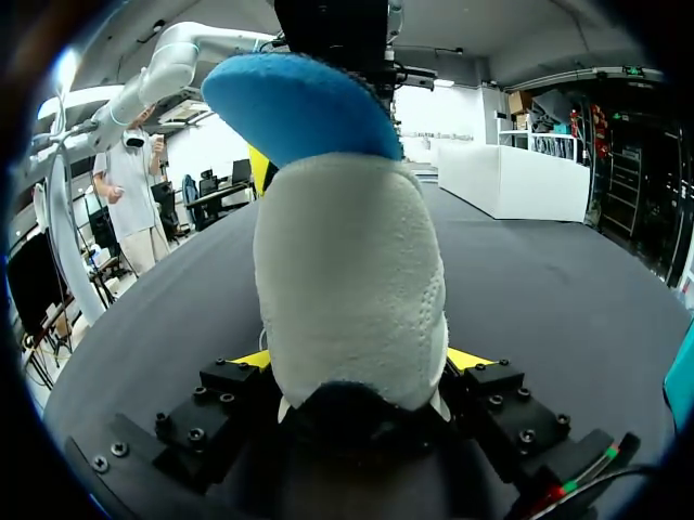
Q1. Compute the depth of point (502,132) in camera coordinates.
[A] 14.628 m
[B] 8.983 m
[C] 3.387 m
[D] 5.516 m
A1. C

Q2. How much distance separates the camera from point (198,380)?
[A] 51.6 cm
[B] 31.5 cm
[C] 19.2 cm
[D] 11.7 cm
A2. D

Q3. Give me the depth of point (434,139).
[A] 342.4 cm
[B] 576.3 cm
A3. A

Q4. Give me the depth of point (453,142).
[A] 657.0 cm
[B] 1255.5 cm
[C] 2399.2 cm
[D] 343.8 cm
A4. D

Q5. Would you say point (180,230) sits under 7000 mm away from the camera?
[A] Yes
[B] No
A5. A

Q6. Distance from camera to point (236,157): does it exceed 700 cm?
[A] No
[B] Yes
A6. A

